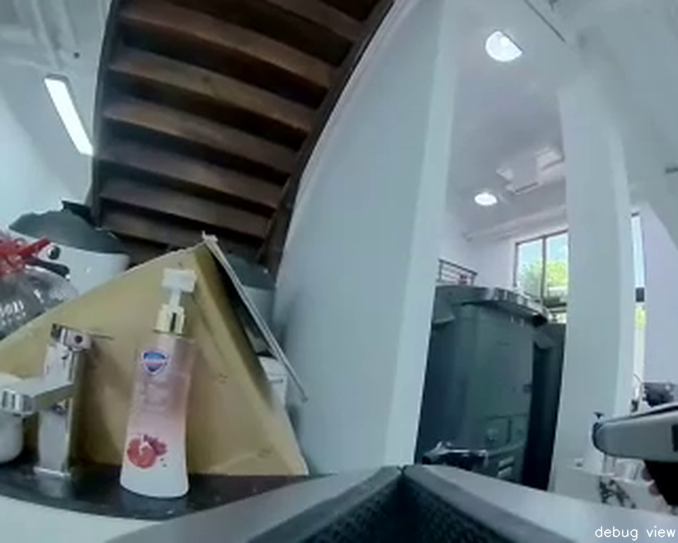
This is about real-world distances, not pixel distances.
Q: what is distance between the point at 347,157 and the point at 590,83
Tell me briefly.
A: About 1.33 meters, straight-line.
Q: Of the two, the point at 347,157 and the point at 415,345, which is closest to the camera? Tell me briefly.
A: Closer: the point at 415,345
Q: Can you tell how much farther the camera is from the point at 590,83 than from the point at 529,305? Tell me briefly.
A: Just about 0.24 meters.
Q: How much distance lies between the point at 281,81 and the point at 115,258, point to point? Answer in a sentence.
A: That's roughly 1.18 meters.
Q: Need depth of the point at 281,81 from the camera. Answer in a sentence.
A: Its depth is about 1.63 meters.
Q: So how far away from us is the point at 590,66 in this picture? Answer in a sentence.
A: The camera is 1.26 meters from the point at 590,66.
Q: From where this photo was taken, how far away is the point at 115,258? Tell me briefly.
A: Depth: 1.22 meters.
